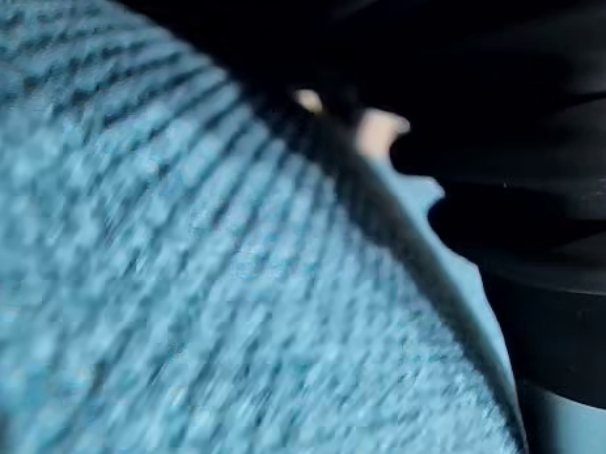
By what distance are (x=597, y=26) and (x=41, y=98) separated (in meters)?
0.082

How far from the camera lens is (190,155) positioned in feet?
0.224

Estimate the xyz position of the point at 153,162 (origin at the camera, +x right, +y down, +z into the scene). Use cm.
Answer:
(-2.2, -0.9, 6.3)

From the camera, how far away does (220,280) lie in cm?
6.2

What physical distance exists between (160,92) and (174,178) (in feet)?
0.051

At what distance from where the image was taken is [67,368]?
0.043m

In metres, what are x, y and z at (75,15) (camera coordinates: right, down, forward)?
(-0.034, -0.031, 0.068)

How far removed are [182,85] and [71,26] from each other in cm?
1.7

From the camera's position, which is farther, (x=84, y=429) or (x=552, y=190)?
(x=552, y=190)

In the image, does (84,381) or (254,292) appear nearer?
(84,381)

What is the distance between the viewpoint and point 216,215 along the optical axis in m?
0.067

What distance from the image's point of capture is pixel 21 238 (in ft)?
0.152

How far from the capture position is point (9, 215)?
4.7cm

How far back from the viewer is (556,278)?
0.068m

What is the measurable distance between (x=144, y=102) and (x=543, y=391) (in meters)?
0.096

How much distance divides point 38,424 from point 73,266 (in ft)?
0.057

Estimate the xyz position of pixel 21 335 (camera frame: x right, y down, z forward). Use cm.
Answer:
(-2.8, 1.1, 4.2)

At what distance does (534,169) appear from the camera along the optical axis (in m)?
0.064

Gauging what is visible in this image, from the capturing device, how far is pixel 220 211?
0.222ft

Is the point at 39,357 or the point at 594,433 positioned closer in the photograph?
the point at 39,357
